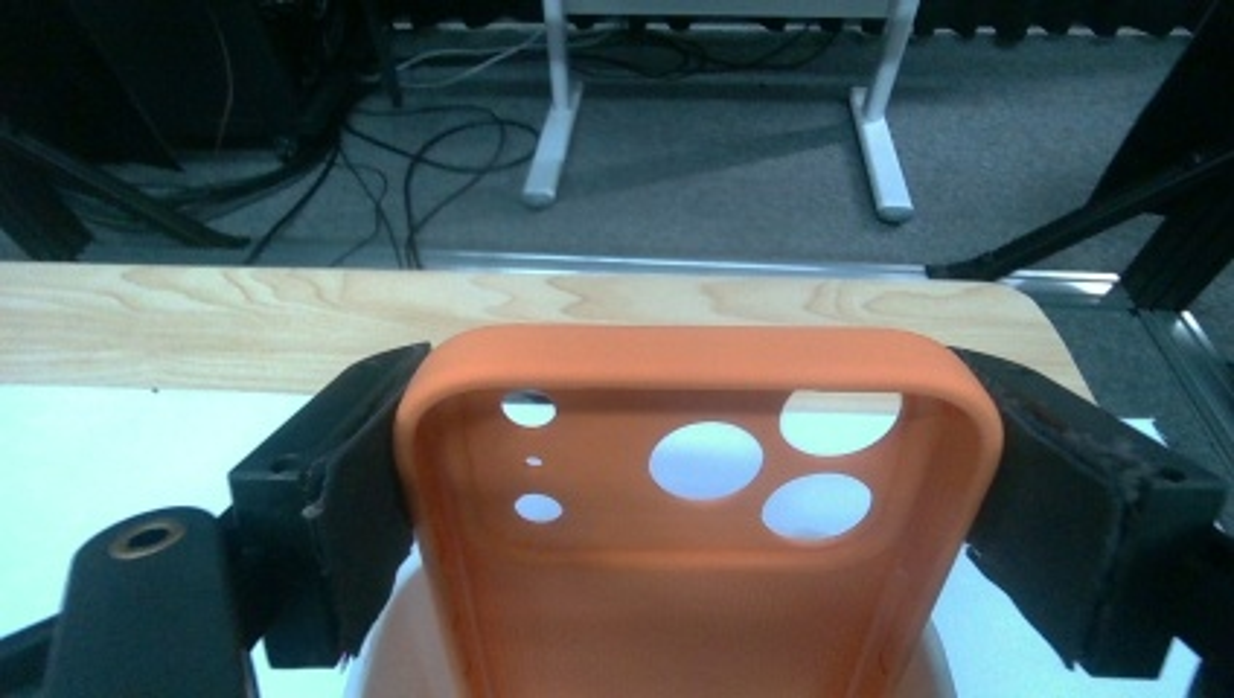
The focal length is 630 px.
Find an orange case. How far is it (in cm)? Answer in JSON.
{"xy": [644, 597], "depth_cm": 9.7}
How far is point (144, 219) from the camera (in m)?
1.227
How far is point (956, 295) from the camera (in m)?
0.316
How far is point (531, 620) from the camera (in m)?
0.099
